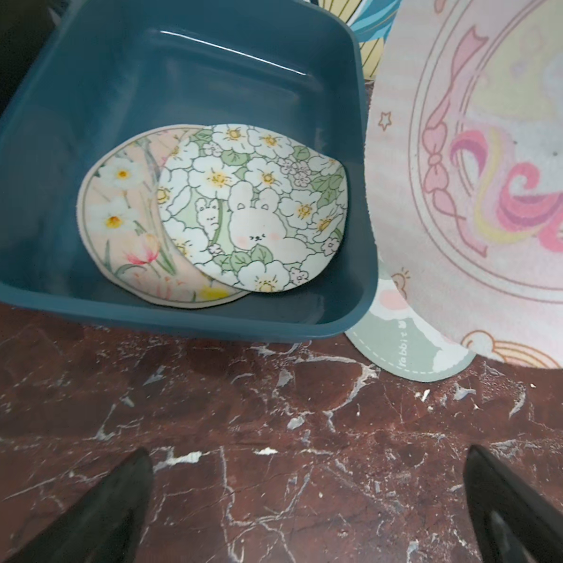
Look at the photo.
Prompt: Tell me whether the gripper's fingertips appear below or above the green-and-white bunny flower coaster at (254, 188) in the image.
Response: below

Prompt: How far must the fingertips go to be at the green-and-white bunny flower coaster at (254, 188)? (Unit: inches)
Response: 9.6

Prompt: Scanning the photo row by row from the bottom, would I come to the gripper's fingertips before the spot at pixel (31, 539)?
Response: no

